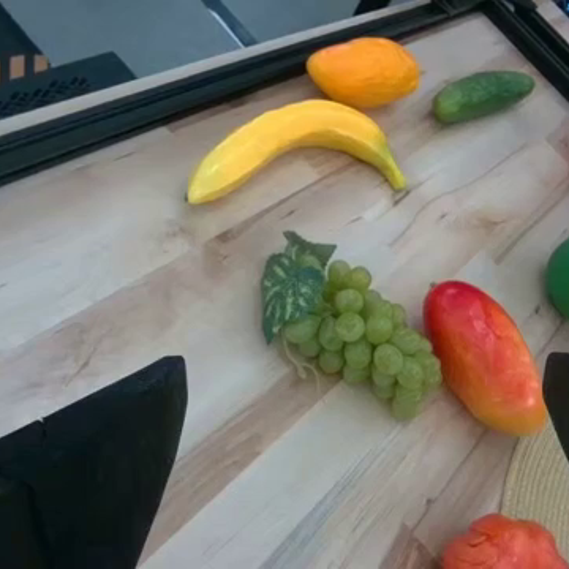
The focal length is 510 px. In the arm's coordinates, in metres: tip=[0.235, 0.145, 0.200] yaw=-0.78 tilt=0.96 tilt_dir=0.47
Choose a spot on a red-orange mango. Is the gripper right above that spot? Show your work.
Red-orange mango: at (486, 356)
Where the gripper would land: (182, 509)
Gap right in the picture ≈ 0.178 m
Gap up in the picture ≈ 0.097 m
Picture right, in the arm's axes = (cos(yaw), sin(yaw)) = (cos(-0.78), sin(-0.78)) = (0.711, -0.703)
Picture up, in the arm's axes = (-sin(yaw), cos(yaw)) = (0.703, 0.711)
Move = gap right × picture right + gap up × picture up = 0.178 × (0.711, -0.703) + 0.097 × (0.703, 0.711) = (0.195, -0.056) m
Target = tip + move = (0.235, 0.145) + (0.195, -0.056) = (0.430, 0.089) m
Length of the move = √(0.195² + (-0.056)²) = 0.203 m
Lined up (within 0.02 m)? 0.203 ≥ 0.02, so no
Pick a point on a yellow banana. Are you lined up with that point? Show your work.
Yellow banana: at (290, 143)
Where the gripper would land: (182, 509)
Gap right in the picture ≈ 0.041 m
Gap up in the picture ≈ 0.260 m
Picture right, in the arm's axes = (cos(yaw), sin(yaw)) = (cos(-0.78), sin(-0.78)) = (0.711, -0.703)
Picture up, in the arm's axes = (-sin(yaw), cos(yaw)) = (0.703, 0.711)
Move = gap right × picture right + gap up × picture up = 0.041 × (0.711, -0.703) + 0.260 × (0.703, 0.711) = (0.212, 0.156) m
Target = tip + move = (0.235, 0.145) + (0.212, 0.156) = (0.447, 0.301) m
Length of the move = √(0.212² + 0.156²) = 0.263 m
Lined up (within 0.02 m)? 0.263 ≥ 0.02, so no
